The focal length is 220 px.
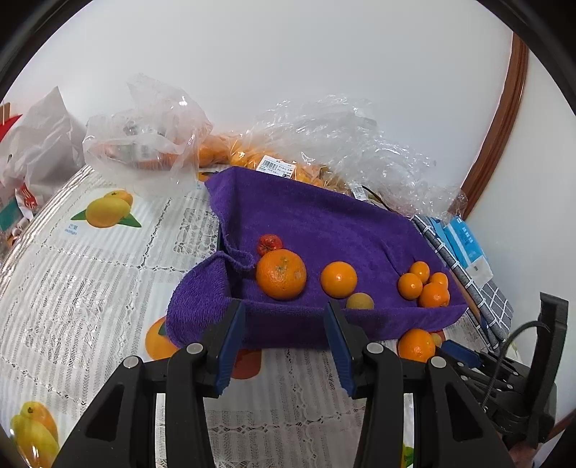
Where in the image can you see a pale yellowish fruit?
(359, 301)

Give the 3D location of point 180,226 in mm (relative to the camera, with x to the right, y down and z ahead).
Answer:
(-106, -24, 208)

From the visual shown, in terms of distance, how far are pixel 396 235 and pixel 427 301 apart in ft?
0.488

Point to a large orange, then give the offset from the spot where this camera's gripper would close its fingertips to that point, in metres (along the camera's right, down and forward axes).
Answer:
[281,274], offset (-0.002, -0.016, 0.034)

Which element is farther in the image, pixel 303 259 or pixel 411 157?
pixel 411 157

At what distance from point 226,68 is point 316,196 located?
0.299m

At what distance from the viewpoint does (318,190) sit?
0.309 meters

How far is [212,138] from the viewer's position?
338 millimetres

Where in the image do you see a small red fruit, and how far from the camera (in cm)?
(269,244), 20.2 cm

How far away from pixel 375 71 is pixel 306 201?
34.7 centimetres

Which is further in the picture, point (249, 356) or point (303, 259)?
point (303, 259)

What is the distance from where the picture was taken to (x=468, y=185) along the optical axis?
52.7 cm

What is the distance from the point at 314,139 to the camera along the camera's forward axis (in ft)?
1.262

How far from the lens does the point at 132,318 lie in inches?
4.90

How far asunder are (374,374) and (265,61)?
18.15 inches

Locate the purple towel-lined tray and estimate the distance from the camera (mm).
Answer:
[324, 223], 302 mm

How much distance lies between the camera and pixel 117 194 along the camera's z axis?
200mm

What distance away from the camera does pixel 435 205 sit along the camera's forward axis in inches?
19.63

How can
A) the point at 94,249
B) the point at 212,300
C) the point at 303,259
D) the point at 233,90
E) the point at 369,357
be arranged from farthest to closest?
the point at 233,90 > the point at 303,259 > the point at 94,249 > the point at 212,300 > the point at 369,357

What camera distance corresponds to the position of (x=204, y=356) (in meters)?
0.072

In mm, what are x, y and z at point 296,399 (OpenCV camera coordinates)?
(8, 102, 125)
